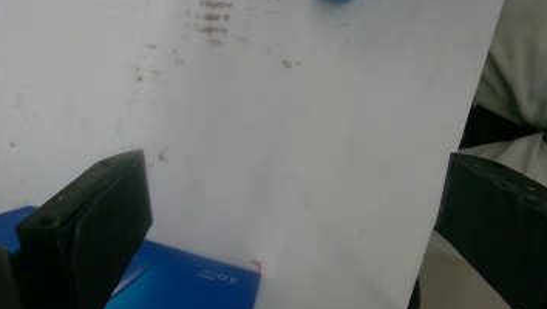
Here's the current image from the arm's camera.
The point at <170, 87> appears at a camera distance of 12.0 in.
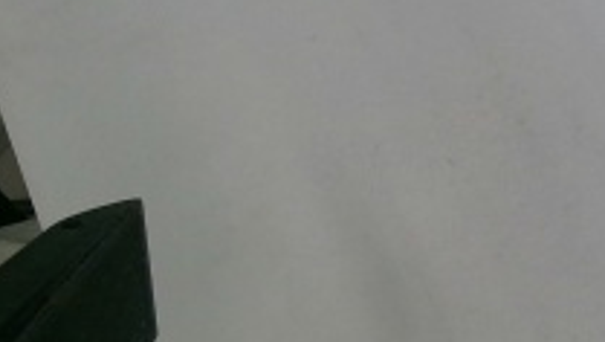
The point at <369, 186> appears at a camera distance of 10.2 in.
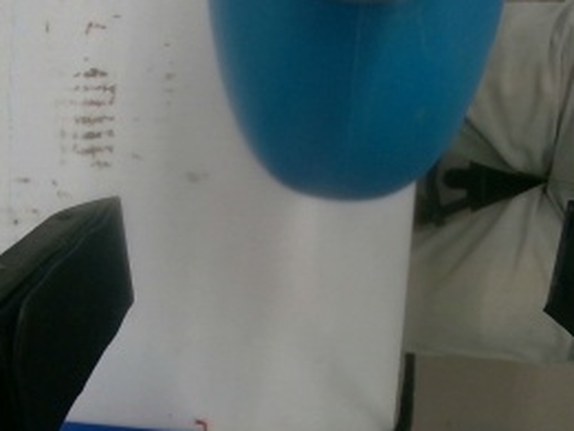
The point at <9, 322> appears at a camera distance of 2.4 in.
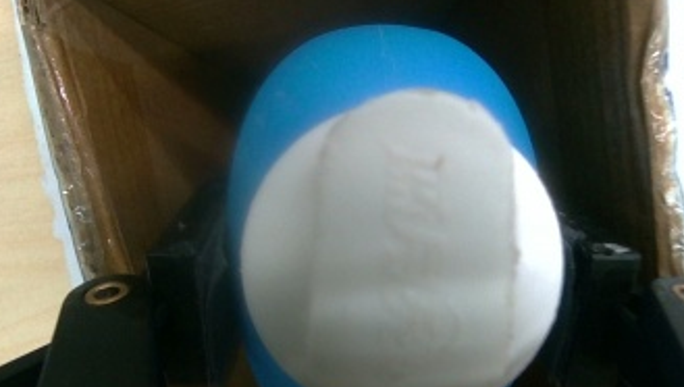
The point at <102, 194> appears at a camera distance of 3.2 in.
